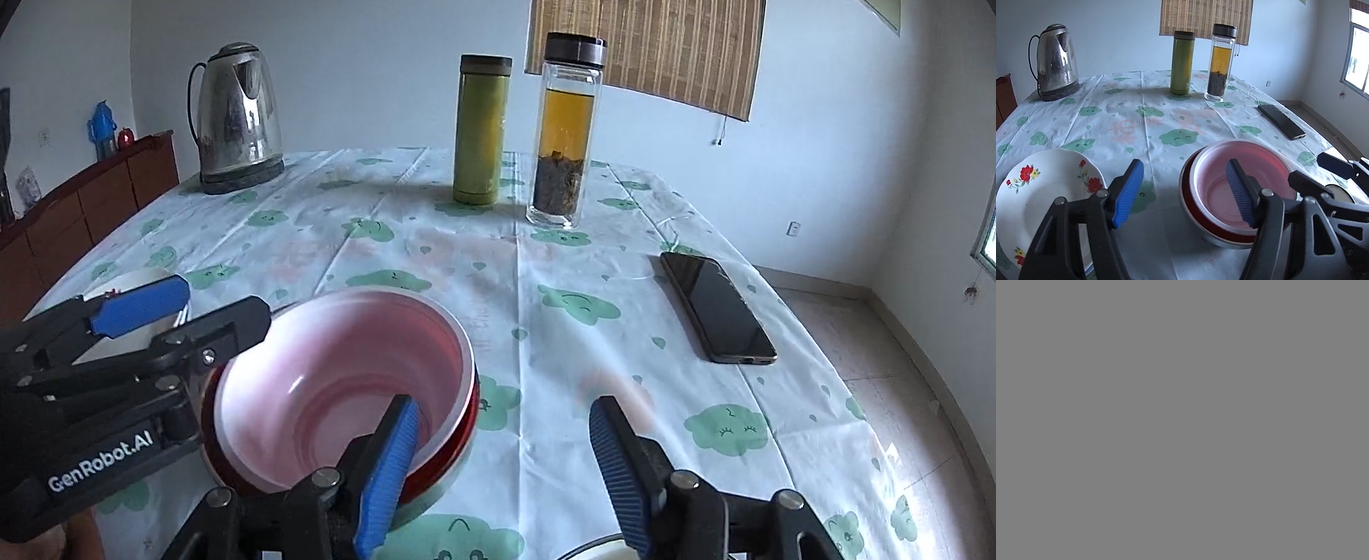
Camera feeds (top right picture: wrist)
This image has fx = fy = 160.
In reality, the green flask near <1182, 63> is 5.7 cm wide.
Taking depth into account, the pink bowl near <1216, 189> and the cloud-print tablecloth near <1147, 120> are 20.4 cm apart.
Looking through the camera, the pink bowl near <1216, 189> is about 17.6 cm away.
